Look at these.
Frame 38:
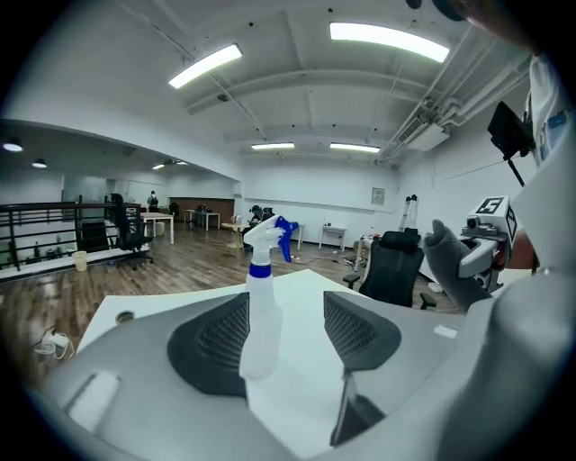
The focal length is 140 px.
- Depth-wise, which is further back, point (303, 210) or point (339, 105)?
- point (303, 210)
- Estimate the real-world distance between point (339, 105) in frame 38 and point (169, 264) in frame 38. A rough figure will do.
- 4.4 m
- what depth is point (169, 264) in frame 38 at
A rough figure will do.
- 1.9 m
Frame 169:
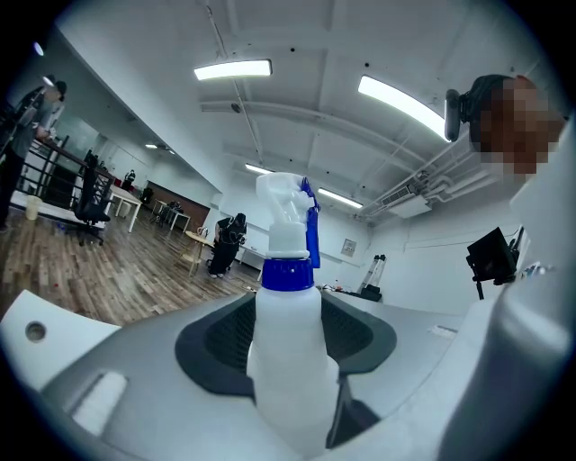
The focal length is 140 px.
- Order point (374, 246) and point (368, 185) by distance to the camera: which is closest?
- point (368, 185)
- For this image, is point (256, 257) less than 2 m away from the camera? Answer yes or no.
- no
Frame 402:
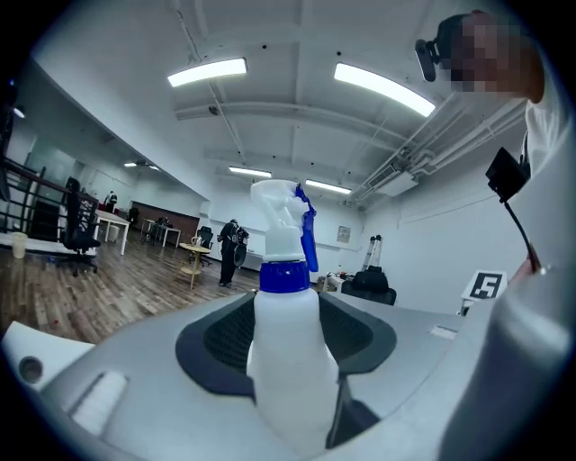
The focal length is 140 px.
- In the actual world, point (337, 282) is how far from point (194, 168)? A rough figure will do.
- 4.6 m
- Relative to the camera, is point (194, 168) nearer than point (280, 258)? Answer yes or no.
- no
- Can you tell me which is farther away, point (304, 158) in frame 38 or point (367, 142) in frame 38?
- point (304, 158) in frame 38
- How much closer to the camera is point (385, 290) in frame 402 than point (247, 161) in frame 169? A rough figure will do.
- 2.8 m
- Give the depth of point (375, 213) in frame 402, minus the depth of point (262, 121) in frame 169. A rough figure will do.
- 1.3 m
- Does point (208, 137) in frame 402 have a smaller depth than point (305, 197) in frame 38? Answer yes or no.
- yes
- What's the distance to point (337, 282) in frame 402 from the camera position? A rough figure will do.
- 1.9 m
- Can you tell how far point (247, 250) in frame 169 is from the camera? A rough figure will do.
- 4.1 m
